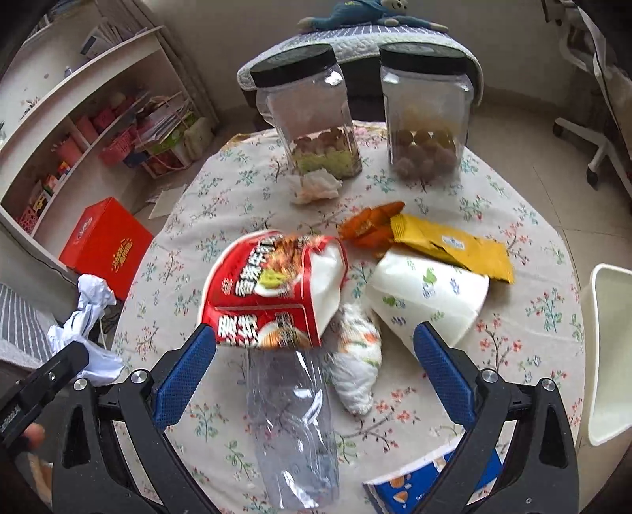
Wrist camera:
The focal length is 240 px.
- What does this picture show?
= A two-fingered gripper with blue pads is held over a table with a floral cloth, which is littered with wrappers, cups, a clear bottle and two black-lidded jars.
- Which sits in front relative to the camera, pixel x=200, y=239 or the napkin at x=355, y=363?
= napkin at x=355, y=363
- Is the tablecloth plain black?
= No, it's white with a floral pattern.
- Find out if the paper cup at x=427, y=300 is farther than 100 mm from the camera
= Yep
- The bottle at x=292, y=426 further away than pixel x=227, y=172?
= Nope
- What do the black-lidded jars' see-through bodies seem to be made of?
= Clear plastic or glass
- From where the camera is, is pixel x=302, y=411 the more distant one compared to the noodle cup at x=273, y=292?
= Yep
